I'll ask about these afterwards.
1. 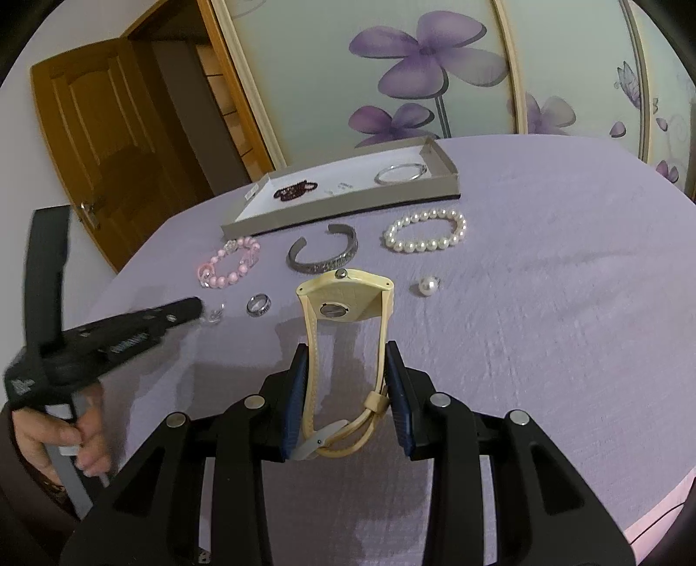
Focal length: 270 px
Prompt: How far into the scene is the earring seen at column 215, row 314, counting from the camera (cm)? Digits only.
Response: 23

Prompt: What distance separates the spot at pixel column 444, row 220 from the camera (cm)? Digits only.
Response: 24

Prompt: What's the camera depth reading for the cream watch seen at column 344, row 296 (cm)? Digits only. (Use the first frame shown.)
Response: 12

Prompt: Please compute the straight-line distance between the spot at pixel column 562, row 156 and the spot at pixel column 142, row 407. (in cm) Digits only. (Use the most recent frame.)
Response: 63

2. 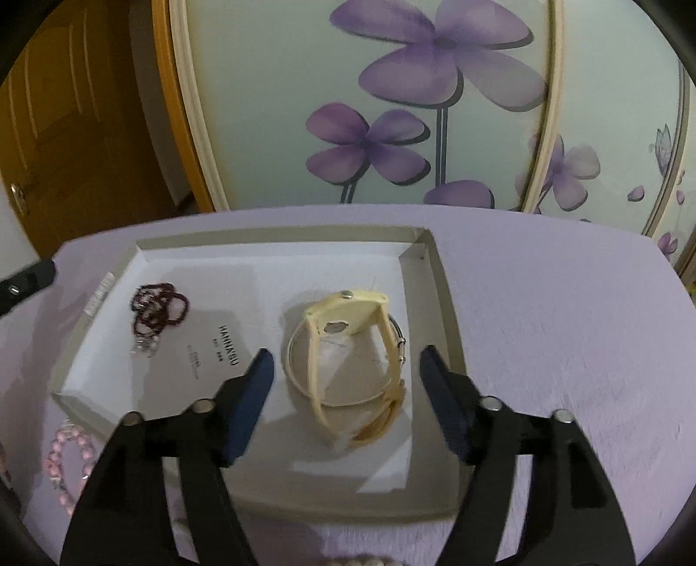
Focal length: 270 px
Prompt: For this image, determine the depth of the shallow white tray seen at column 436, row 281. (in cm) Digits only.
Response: 17

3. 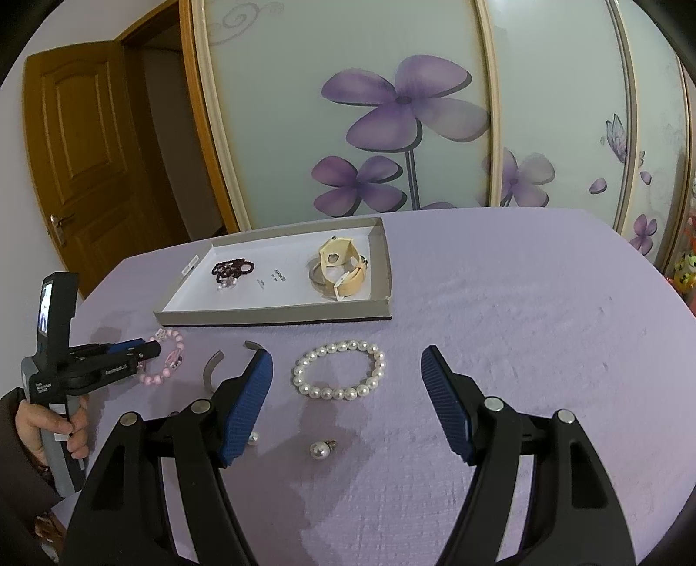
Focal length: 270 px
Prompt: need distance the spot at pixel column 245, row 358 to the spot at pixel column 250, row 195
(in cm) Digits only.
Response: 68

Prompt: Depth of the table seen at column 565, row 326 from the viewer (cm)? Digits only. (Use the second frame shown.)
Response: 15

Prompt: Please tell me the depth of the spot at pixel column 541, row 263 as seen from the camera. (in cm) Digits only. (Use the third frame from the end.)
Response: 17

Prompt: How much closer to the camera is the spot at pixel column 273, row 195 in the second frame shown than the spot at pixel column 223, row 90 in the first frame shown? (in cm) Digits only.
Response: 145

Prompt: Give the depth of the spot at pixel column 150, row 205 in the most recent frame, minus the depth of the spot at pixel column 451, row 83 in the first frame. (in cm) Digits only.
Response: 76

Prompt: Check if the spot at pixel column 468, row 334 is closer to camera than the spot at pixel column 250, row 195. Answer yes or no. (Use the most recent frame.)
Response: Yes.

